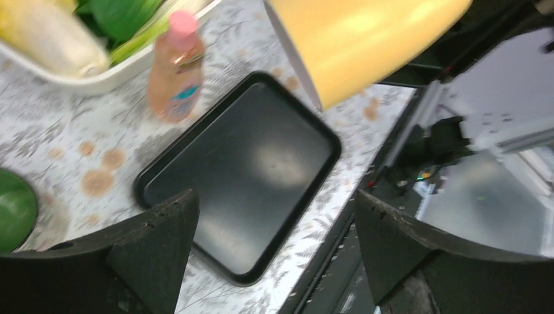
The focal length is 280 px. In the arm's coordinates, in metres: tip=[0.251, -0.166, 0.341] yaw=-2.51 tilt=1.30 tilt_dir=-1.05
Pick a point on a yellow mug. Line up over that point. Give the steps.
Yellow mug: pixel (351, 39)
Spot straight below the gripper: (195, 249)
Error right in the image ~ 0.022 m
Error up in the image ~ 0.073 m
Image right, in the arm's axes = (cos(yaw), sin(yaw)) = (cos(-2.51), sin(-2.51)) = (-0.807, -0.590)
Image up, in the arm's axes = (-sin(yaw), cos(yaw)) = (0.590, -0.807)
Move = error right * image right + error up * image up = 0.022 * (-0.807, -0.590) + 0.073 * (0.590, -0.807) = (0.025, -0.072) m
New position = tip + move = (0.251, -0.166) + (0.025, -0.072) = (0.276, -0.238) m
Distance to move = sqrt(0.025**2 + (-0.072)**2) = 0.076 m
Lined up to begin with (within 0.02 m)? 0.076 >= 0.02, so no
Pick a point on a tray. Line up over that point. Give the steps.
Tray: pixel (255, 156)
Spot straight below the gripper: (195, 249)
Error right in the image ~ 0.086 m
Error up in the image ~ 0.165 m
Image right, in the arm's axes = (cos(yaw), sin(yaw)) = (cos(-2.51), sin(-2.51)) = (-0.807, -0.590)
Image up, in the arm's axes = (-sin(yaw), cos(yaw)) = (0.590, -0.807)
Move = error right * image right + error up * image up = 0.086 * (-0.807, -0.590) + 0.165 * (0.590, -0.807) = (0.028, -0.184) m
New position = tip + move = (0.251, -0.166) + (0.028, -0.184) = (0.279, -0.350) m
Distance to move = sqrt(0.028**2 + (-0.184)**2) = 0.186 m
Lined up to begin with (within 0.02 m)? 0.186 >= 0.02, so no
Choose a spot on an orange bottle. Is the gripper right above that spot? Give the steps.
Orange bottle: pixel (176, 78)
Spot straight below the gripper: (195, 249)
Error right in the image ~ -0.065 m
Error up in the image ~ 0.192 m
Image right, in the arm's axes = (cos(yaw), sin(yaw)) = (cos(-2.51), sin(-2.51)) = (-0.807, -0.590)
Image up, in the arm's axes = (-sin(yaw), cos(yaw)) = (0.590, -0.807)
Move = error right * image right + error up * image up = -0.065 * (-0.807, -0.590) + 0.192 * (0.590, -0.807) = (0.166, -0.117) m
New position = tip + move = (0.251, -0.166) + (0.166, -0.117) = (0.417, -0.283) m
Distance to move = sqrt(0.166**2 + (-0.117)**2) = 0.203 m
Lined up (within 0.02 m)? 0.203 >= 0.02, so no
